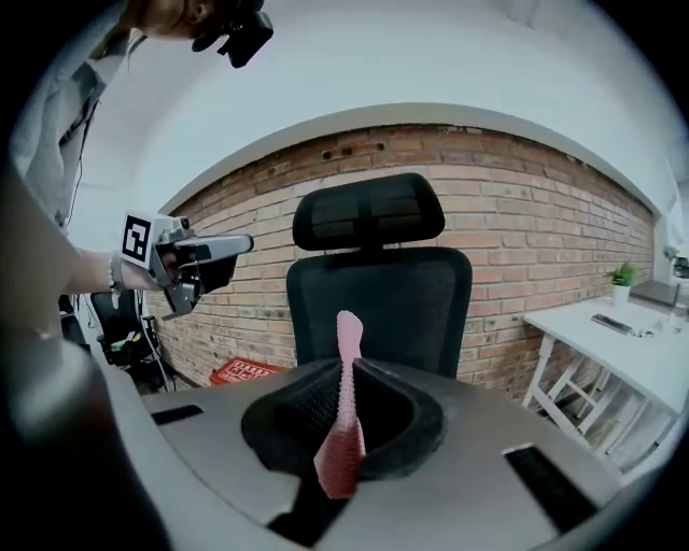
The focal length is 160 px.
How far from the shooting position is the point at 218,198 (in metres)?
0.71

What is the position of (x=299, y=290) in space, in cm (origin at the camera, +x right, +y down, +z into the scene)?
(-15.1, 4.7, 52.9)

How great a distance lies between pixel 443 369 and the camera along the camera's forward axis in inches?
14.93

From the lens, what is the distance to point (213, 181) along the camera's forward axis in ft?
2.14

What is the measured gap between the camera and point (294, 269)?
535 mm

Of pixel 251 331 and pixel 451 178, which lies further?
pixel 251 331

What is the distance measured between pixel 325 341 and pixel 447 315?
14.79 inches

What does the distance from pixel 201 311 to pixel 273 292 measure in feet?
2.15

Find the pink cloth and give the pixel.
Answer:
(348,355)

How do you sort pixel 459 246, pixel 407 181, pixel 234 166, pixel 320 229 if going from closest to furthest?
1. pixel 407 181
2. pixel 320 229
3. pixel 459 246
4. pixel 234 166

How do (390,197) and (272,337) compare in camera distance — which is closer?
(390,197)

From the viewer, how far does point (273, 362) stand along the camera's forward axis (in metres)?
0.72

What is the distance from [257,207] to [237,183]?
22.0cm

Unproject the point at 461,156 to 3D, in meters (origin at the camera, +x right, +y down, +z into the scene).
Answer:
(0.426, -0.439, 0.441)

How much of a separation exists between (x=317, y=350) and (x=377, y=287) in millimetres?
287

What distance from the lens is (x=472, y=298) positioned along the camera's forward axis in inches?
19.36

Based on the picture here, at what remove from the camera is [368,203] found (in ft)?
1.20

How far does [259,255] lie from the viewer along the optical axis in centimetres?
67.2
